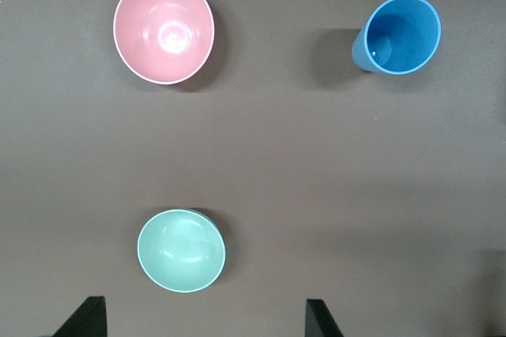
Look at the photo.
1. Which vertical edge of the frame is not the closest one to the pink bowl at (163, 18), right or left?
right
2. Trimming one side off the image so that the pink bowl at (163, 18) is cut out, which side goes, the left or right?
left
